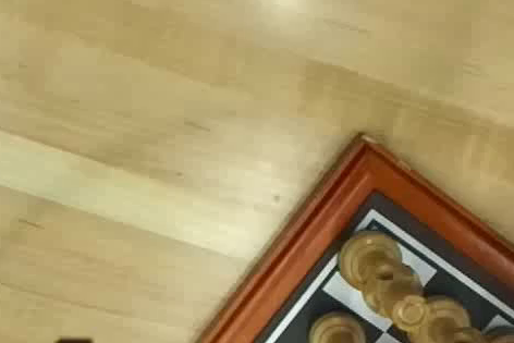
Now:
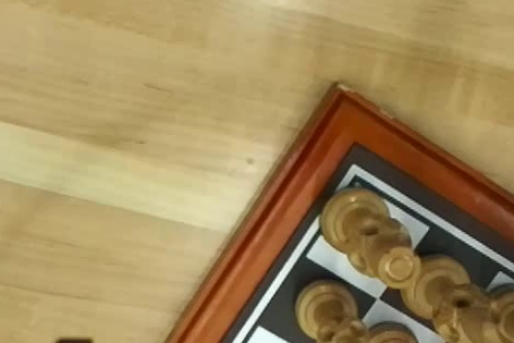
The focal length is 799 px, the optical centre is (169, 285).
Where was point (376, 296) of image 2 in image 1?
[383, 330]
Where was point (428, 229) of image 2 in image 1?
[435, 272]
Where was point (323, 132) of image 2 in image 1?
[347, 177]
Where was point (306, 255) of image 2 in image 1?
[323, 288]
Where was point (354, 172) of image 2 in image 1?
[372, 216]
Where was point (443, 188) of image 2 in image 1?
[452, 236]
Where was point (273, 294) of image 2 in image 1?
[290, 321]
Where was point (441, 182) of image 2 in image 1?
[450, 230]
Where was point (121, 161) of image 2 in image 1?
[157, 190]
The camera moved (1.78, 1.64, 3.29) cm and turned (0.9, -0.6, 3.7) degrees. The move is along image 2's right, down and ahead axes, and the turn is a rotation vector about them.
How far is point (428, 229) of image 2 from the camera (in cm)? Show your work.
Same point in image 1: (435, 272)
Lens distortion: small
Corrected for the turn = (435, 272) rotated by (-0.9, 0.6, -3.7) degrees = (443, 267)
Parallax in y = 267 - 229 = 38 px
Pixels from centre = 267 - 285 = -18 px
Depth = (focal length × move down - pixels from centre × move ahead) / parallax = (799 × 1.64 - (-18) × 3.29) / 38 = (1310.36 - (-59.22)) / 38 = 1369.58 / 38 = 36.0 cm
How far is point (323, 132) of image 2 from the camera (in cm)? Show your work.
Same point in image 1: (347, 177)
Lens distortion: small
Corrected for the turn = (347, 177) rotated by (-0.9, 0.6, -3.7) degrees = (348, 178)
Parallax in y = 178 - 132 = 46 px
Pixels from centre = 178 - 285 = -107 px
Depth = (focal length × move down - pixels from centre × move ahead) / parallax = (799 × 1.64 - (-107) × 3.29) / 46 = (1310.36 - (-352.03)) / 46 = 1662.39 / 46 = 36.1 cm
